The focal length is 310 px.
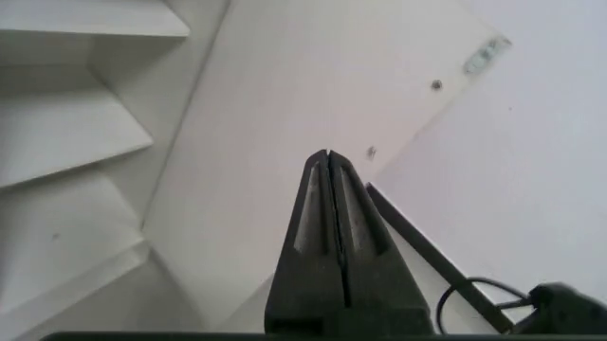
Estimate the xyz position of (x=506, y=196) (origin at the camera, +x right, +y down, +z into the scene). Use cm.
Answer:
(41.7, 4.2, 61.4)

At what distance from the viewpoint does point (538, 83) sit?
532 millimetres

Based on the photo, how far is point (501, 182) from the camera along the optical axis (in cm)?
61.4

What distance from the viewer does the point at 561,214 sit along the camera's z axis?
1.915ft

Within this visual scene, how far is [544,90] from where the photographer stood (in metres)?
0.532

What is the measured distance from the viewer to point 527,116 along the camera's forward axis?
549 mm

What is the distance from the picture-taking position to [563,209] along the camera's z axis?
0.579m

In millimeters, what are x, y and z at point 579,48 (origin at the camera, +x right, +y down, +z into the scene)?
(467, -212, 506)

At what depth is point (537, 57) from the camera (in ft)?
1.722

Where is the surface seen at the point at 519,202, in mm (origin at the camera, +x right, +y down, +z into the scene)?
(437, 53, 606)

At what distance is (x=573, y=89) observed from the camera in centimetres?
51.9

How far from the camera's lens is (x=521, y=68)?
21.06 inches
